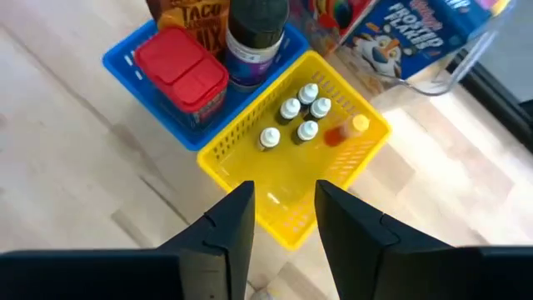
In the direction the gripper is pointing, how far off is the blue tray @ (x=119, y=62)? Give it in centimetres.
14.8 cm

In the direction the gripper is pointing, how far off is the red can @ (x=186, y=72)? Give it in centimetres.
11.7 cm

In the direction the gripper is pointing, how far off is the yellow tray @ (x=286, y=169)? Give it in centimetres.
16.8 cm

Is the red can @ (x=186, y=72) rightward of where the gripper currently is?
no

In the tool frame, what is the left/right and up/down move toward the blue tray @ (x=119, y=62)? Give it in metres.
left by 0.137 m / up by 0.043 m

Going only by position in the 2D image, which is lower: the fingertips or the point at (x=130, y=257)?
the point at (x=130, y=257)

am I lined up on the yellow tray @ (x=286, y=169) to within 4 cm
no

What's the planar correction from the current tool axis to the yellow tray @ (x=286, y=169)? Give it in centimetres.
right by 1.1 cm / down by 6.7 cm

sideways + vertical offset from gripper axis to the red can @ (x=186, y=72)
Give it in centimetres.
left by 7.1 cm / up by 3.8 cm

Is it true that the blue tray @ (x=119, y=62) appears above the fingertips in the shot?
yes

